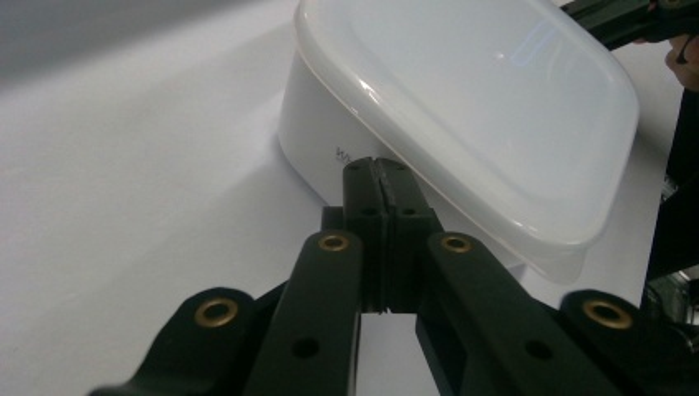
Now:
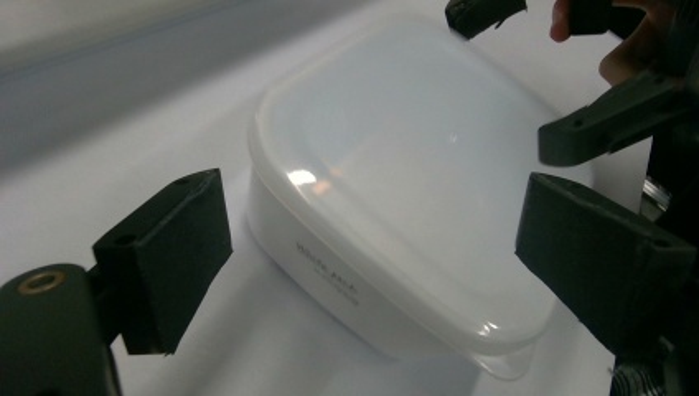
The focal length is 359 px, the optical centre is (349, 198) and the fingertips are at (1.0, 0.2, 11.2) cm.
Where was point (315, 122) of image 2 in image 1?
[365, 17]
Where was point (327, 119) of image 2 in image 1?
[376, 16]
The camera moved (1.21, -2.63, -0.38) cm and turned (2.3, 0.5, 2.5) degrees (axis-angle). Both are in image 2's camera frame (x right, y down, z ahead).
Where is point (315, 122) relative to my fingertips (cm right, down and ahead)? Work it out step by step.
Same point in image 1: (365, 17)
Lens distortion: small
Corrected for the turn = (365, 17) rotated by (-2.3, -0.5, -2.5) degrees = (354, 34)
Shift in y = 34 - 122 = -88 px
Pixels from centre = 34 - 198 = -164 px
Depth = (focal length × move down - pixels from centre × move ahead) / shift = (359 × (-2.63) - (-164) × (-0.38)) / (-88) = (-944.17 - 62.32) / (-88) = -1006.49 / (-88) = 11.4 cm
Right of the camera = (x - centre x) × depth / focal length = (315 - 349) × 11.4 / 359 = -1.1 cm
Down from the camera = (y - centre y) × depth / focal length = (122 - 198) × 11.4 / 359 = -2.4 cm
From the fingertips = (right, down, depth) - fingertips = (-1.1, -2.4, 11.4) - (1.0, 0.2, 11.2) = (-2.1, -2.6, 0.2) cm
Between the fingers? no
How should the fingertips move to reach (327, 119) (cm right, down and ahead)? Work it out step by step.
Same point in image 1: (376, 16)
Lens distortion: small
Corrected for the turn = (376, 16) rotated by (-2.3, -0.5, -2.5) degrees = (365, 33)
Shift in y = 33 - 119 = -86 px
Pixels from centre = 33 - 198 = -165 px
Depth = (focal length × move down - pixels from centre × move ahead) / shift = (359 × (-2.63) - (-165) × (-0.38)) / (-86) = (-944.17 - 62.7) / (-86) = -1006.87 / (-86) = 11.7 cm
Right of the camera = (x - centre x) × depth / focal length = (327 - 349) × 11.7 / 359 = -0.7 cm
Down from the camera = (y - centre y) × depth / focal length = (119 - 198) × 11.7 / 359 = -2.6 cm
From the fingertips = (right, down, depth) - fingertips = (-0.7, -2.6, 11.7) - (1.0, 0.2, 11.2) = (-1.7, -2.8, 0.5) cm
Between the fingers? no
